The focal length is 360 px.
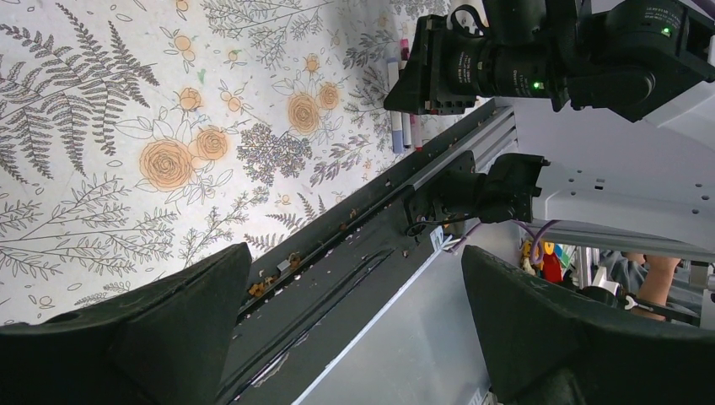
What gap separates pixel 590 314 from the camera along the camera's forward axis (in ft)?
0.249

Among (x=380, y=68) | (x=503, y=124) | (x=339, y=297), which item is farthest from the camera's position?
(x=503, y=124)

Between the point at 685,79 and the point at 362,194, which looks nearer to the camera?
the point at 685,79

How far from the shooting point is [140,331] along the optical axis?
0.075 meters

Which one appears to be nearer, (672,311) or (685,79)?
(685,79)

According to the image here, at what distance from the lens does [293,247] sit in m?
0.401

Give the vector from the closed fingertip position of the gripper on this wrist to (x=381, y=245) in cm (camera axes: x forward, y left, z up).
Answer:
(33.1, -3.2, -3.2)

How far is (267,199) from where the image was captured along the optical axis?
13.99 inches

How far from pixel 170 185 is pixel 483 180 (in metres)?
0.400

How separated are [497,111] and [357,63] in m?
0.421

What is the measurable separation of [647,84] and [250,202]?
33.4cm

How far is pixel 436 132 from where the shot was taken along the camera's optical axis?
56.0cm

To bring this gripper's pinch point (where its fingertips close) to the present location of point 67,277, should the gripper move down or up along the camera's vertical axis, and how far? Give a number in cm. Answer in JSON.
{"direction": "down", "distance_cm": 3.0}

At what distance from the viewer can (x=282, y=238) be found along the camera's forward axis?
371mm

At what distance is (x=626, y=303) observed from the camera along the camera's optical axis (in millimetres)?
1194

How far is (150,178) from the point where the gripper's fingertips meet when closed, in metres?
0.210

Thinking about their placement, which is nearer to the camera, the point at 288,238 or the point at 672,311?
the point at 288,238

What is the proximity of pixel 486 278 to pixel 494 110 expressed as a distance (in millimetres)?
702

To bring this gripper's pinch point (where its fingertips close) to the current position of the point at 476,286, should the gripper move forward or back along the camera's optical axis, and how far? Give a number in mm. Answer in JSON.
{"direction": "back", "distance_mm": 20}

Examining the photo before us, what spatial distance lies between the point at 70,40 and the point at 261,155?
16.0 cm

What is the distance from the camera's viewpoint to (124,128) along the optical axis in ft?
0.869

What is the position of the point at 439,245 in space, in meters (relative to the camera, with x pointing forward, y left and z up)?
(0.582, -0.129, -0.063)

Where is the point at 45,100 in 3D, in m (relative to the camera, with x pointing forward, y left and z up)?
(0.233, 0.204, 0.068)

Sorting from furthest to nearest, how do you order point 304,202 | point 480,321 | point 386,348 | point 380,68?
point 386,348
point 380,68
point 304,202
point 480,321

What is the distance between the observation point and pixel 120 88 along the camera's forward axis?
0.262 metres

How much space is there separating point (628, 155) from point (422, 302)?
486 millimetres

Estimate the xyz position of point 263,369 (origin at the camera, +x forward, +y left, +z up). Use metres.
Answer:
(0.359, 0.095, -0.163)
